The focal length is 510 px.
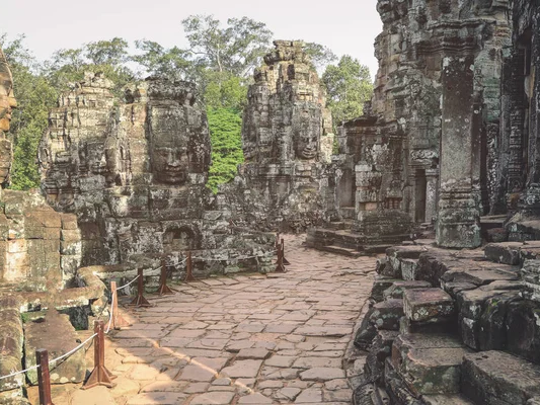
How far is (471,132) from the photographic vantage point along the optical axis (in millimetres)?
6674

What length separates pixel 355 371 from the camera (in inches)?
208

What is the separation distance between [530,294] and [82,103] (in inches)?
812

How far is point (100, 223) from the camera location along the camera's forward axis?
1058 cm

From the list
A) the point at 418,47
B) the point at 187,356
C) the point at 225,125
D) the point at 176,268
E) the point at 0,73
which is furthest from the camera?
the point at 225,125

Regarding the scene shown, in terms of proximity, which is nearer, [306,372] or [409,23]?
[306,372]

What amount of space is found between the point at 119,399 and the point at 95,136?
1705 centimetres

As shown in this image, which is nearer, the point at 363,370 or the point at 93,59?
the point at 363,370

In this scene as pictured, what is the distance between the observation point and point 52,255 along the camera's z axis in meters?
7.59

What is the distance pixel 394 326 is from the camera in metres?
4.92

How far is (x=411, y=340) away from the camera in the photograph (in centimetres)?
390

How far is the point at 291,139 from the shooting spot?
834 inches

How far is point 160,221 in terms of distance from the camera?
10968 millimetres

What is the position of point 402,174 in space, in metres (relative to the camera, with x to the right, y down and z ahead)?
(3.99, -0.84, 15.30)

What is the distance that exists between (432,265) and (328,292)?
4.41m

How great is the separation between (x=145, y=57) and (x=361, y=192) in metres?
36.0

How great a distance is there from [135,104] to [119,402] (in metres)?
7.81

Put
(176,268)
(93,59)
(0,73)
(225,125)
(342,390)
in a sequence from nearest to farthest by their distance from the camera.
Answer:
(342,390), (0,73), (176,268), (225,125), (93,59)

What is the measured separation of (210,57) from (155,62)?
5.01 meters

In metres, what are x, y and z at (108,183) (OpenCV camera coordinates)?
(-3.60, -0.42, 11.50)

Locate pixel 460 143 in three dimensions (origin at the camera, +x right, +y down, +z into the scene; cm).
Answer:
(252, -78, 671)

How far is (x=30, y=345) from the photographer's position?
505 cm

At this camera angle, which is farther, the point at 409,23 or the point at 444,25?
the point at 409,23
